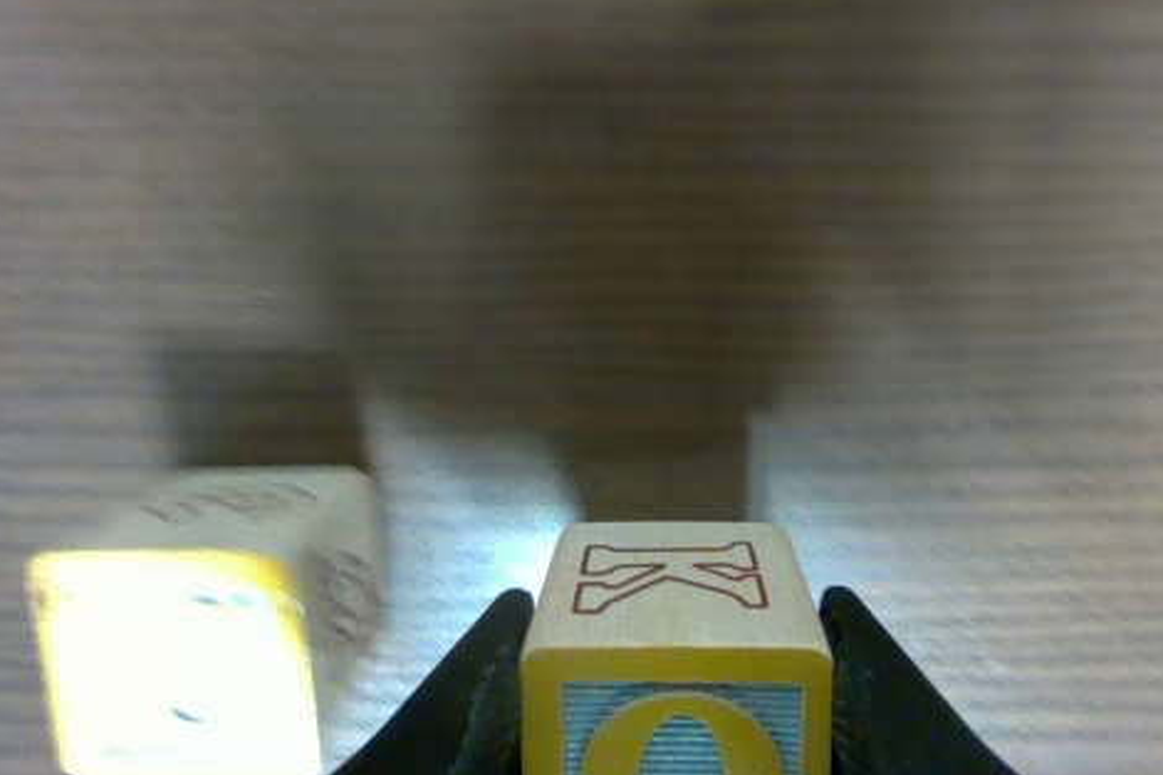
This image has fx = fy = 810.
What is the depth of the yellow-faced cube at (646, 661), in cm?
7.4
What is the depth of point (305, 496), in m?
0.11
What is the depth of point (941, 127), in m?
0.12
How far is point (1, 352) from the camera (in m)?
0.12
